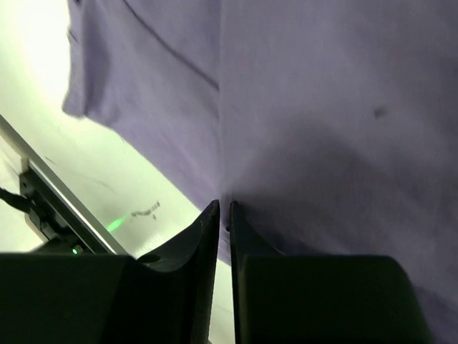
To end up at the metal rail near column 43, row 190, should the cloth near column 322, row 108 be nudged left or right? Left
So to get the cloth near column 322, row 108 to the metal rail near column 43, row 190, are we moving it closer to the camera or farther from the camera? Farther
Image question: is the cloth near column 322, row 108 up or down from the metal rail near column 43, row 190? Up
